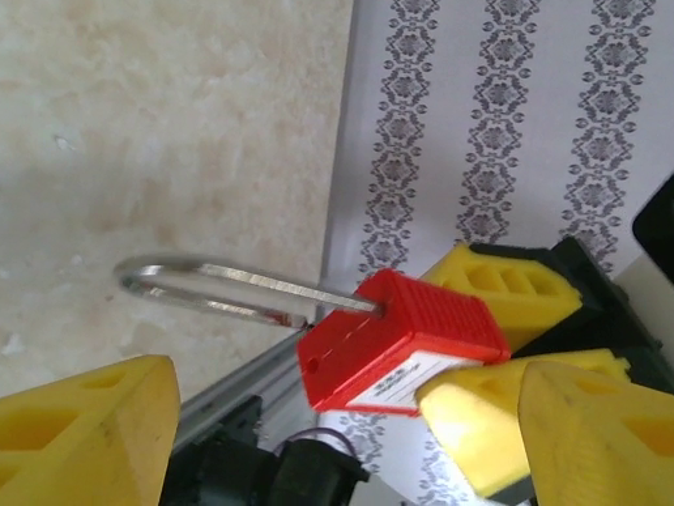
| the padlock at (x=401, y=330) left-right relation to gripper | right |
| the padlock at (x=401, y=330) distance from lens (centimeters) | 11.9 |
